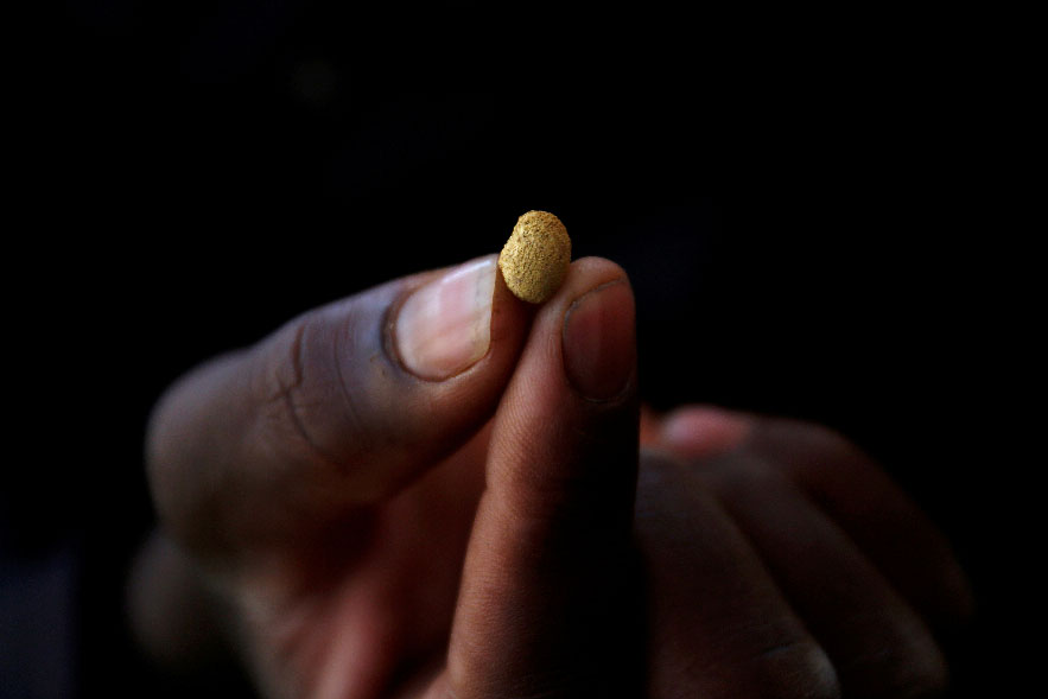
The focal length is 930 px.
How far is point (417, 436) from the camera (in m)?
0.116
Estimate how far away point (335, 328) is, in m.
0.121
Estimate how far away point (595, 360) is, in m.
0.103
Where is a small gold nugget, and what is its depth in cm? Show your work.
Position in the image: (537, 256)
Edges: (528, 302), (545, 213)
Apparent size = sqrt((545 - 528)**2 + (302 - 213)**2) = 91 px
Actual size ~ 1.1 cm
Depth = focal length * actual size / apparent size = 930 * 1.1 / 91 = 11.2 cm
